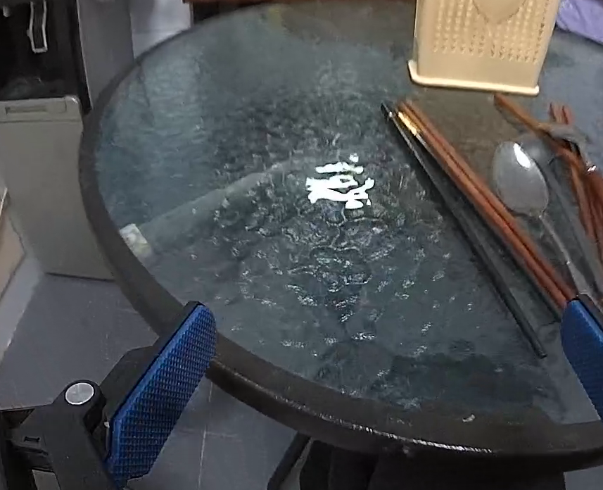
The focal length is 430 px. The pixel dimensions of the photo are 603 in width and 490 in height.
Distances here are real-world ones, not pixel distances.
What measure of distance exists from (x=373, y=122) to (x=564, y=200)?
159 millimetres

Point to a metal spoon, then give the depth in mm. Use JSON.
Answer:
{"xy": [521, 179], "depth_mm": 237}

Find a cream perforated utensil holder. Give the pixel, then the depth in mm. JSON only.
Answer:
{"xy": [487, 12], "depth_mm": 315}

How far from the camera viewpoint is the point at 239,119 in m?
0.33

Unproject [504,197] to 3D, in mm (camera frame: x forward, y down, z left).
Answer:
(241, -27, -123)

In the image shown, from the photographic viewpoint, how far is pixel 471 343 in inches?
6.97

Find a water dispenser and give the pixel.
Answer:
(32, 35)

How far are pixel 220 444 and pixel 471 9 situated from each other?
33.71 inches

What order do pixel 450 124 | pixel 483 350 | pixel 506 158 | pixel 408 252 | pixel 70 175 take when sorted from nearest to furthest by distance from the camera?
pixel 483 350 < pixel 408 252 < pixel 506 158 < pixel 450 124 < pixel 70 175

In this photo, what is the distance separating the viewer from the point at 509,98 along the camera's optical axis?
1.182ft

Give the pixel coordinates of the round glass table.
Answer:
[264,155]

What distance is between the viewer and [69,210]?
37.74 inches

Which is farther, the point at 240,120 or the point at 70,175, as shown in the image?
the point at 70,175

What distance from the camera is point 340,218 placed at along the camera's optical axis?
242 mm

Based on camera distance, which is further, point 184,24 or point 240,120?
point 184,24

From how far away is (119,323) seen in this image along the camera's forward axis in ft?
3.40

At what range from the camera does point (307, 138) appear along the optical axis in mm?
308

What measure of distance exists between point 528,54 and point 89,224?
39.4 cm

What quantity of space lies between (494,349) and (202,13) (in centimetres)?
98.1

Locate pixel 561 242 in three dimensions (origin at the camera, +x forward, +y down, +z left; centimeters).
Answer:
(20.9, 0.3, -14.3)

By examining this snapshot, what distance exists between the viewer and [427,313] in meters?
0.19
